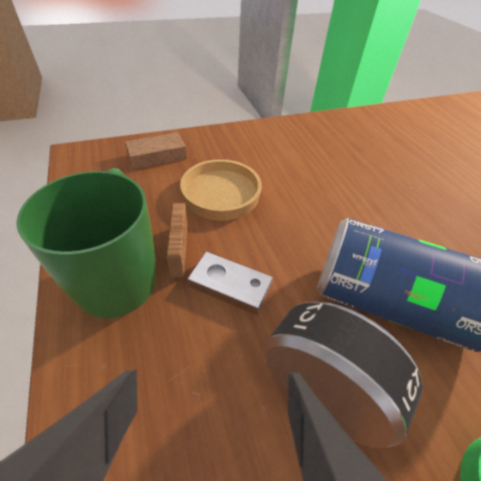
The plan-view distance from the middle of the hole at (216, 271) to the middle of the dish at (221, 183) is 115 millimeters.
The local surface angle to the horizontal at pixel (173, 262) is 90°.
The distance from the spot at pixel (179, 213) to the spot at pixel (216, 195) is 71 millimeters.
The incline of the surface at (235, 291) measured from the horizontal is 0°.
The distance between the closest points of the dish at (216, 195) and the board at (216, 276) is 50 millimeters.
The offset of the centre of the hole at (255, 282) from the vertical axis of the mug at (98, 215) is 118 millimeters.
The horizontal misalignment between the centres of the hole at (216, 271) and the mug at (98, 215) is 85 millimeters.
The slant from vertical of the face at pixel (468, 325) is 20°.
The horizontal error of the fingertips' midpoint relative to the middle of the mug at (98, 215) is 151 millimeters.
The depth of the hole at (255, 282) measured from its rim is 5 millimeters.
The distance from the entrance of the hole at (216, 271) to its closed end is 6 millimeters.
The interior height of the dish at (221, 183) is 12 millimeters.
